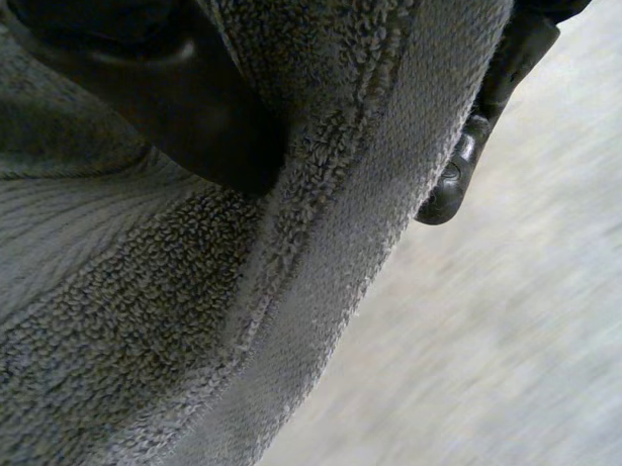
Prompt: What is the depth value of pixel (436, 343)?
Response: about 53.9 centimetres

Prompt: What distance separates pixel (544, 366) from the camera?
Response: about 55.1 centimetres

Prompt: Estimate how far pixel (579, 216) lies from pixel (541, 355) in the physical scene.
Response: about 20.6 centimetres

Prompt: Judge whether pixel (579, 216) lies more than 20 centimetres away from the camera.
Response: yes

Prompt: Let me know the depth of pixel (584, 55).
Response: about 59.2 centimetres

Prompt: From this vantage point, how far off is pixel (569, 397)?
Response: about 54.8 centimetres

